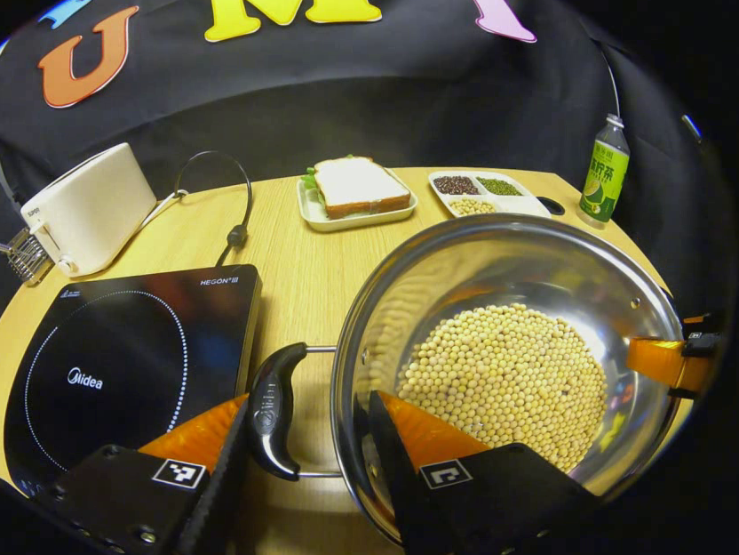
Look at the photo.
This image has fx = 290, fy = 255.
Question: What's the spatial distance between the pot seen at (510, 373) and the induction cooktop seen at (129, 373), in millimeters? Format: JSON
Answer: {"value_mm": 263}

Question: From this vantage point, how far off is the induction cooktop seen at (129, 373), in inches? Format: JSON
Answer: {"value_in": 5.0}

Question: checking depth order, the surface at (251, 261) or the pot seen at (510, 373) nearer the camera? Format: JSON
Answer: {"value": "pot seen at (510, 373)"}

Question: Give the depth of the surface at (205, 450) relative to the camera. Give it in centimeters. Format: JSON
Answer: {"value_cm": 7.5}

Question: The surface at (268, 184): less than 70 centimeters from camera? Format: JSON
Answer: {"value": true}

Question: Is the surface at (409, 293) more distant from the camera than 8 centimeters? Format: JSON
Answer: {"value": true}

